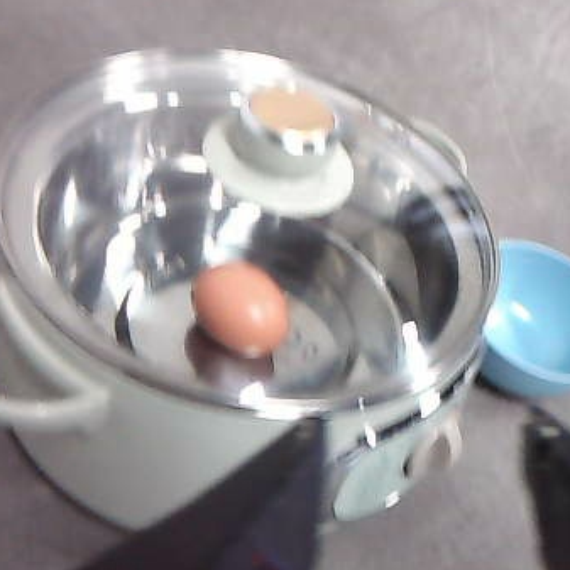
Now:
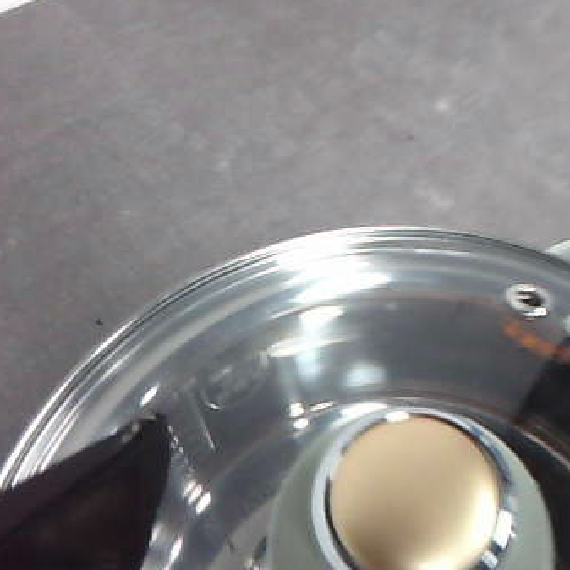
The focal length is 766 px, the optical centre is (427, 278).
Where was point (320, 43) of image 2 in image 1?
[256, 19]
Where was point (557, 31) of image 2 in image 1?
[430, 63]
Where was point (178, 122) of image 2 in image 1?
[135, 35]
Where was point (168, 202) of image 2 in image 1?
hidden
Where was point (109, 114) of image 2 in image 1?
[82, 15]
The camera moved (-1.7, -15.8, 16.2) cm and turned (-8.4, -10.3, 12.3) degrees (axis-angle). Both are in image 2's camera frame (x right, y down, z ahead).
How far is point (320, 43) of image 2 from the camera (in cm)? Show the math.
In image 1: (256, 19)
Lens distortion: small
With the camera's turn undone = (256, 19) rotated by (8.4, 10.3, -12.3) degrees = (325, -73)
Shift in y = -73 - 43 = -116 px
Pixels from centre = -73 - 278 = -351 px
Depth = (focal length * move down - pixels from centre * move ahead) / shift = (766 * (-15.8) - (-351) * 16.2) / (-116) = (-12102.8 - (-5686.2)) / (-116) = -6416.6 / (-116) = 55.3 cm
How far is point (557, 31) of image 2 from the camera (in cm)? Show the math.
In image 1: (430, 63)
Lens distortion: small
With the camera's turn undone = (430, 63) rotated by (8.4, 10.3, -12.3) degrees = (510, -78)
Shift in y = -78 - 31 = -109 px
Pixels from centre = -78 - 278 = -356 px
Depth = (focal length * move down - pixels from centre * move ahead) / shift = (766 * (-15.8) - (-356) * 16.2) / (-109) = (-12102.8 - (-5767.2)) / (-109) = -6335.6 / (-109) = 58.1 cm
